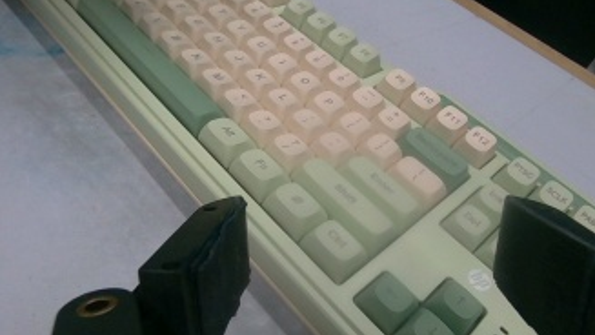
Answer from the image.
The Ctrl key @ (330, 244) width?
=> approximately 2.2 cm
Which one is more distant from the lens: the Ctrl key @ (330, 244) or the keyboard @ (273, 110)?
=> the keyboard
